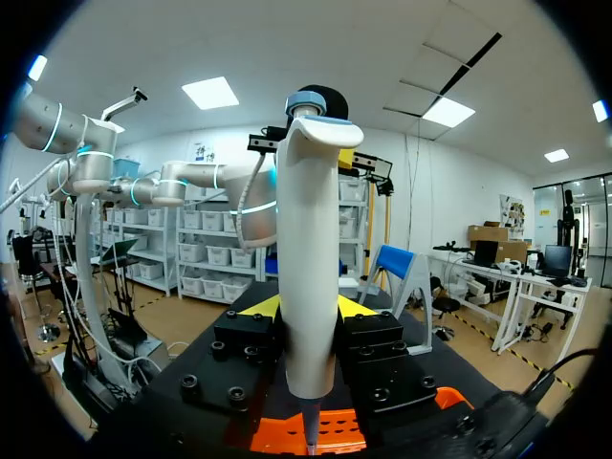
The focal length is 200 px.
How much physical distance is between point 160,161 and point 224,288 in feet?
8.549

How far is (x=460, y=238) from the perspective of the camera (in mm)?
2752

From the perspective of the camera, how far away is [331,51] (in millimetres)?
1304

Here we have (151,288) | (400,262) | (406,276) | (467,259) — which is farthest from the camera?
(151,288)

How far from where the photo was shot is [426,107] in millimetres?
1952

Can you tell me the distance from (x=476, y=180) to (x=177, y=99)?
5.060 meters

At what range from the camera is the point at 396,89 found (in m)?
1.748

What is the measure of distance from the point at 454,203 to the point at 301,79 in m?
2.977

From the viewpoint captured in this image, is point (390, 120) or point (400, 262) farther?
point (390, 120)

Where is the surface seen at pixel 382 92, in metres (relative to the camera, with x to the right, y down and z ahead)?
(0.826, -1.520, 1.860)

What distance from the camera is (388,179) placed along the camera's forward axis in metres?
2.172

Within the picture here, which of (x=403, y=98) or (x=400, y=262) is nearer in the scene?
(x=400, y=262)

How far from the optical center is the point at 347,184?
7.317 feet

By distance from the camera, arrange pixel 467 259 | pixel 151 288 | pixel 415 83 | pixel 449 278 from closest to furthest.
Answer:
1. pixel 415 83
2. pixel 467 259
3. pixel 151 288
4. pixel 449 278

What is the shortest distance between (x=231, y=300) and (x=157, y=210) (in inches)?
63.10

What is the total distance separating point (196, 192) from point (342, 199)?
180.9cm

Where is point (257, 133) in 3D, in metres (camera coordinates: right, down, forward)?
(-0.802, -1.384, 2.790)

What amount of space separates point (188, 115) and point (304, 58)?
6.536 feet

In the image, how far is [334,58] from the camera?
1.409 m

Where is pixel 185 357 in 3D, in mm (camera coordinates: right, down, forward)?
(-295, 315, 332)

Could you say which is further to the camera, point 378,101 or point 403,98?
point 378,101

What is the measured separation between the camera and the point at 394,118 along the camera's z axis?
2.381 meters

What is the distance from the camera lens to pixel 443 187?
277.6cm
